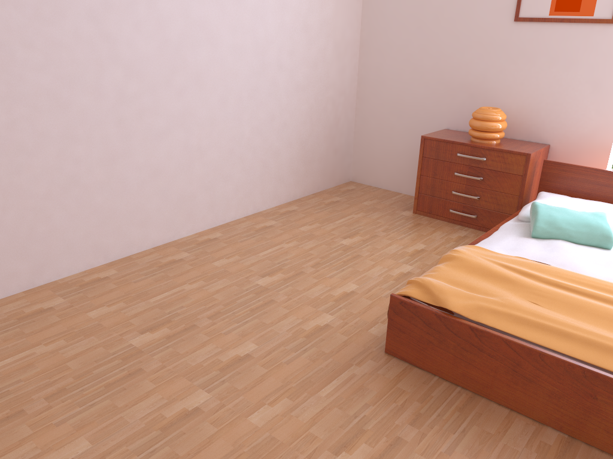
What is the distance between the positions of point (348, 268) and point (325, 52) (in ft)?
6.46

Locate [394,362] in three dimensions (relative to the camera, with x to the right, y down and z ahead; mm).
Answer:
(388, 585, 2333)

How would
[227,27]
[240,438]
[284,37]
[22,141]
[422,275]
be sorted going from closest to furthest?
[240,438], [422,275], [22,141], [227,27], [284,37]

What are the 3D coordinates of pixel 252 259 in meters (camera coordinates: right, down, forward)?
(-0.33, 0.19, 3.30)

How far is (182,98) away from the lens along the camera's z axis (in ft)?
10.8

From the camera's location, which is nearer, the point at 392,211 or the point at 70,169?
the point at 70,169

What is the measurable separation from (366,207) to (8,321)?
8.77 feet

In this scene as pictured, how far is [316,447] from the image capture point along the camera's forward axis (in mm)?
1850

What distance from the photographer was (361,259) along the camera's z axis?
335 cm

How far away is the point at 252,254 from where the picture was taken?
3372 millimetres

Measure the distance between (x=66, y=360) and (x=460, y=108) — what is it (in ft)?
10.8

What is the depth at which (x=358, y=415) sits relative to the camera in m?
2.01

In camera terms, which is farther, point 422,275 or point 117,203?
point 117,203

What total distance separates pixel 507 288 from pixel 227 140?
2.16 metres

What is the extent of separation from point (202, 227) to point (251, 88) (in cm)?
104

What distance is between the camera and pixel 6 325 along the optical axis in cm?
251

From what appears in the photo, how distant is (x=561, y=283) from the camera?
234 centimetres

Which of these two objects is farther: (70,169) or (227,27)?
(227,27)

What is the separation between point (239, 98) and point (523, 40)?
2.04 metres

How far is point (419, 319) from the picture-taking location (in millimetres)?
2226

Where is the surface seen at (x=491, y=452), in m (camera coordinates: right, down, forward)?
(0.64, 0.78, 1.85)

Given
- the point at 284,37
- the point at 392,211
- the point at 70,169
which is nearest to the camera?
the point at 70,169

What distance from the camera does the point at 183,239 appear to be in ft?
11.7
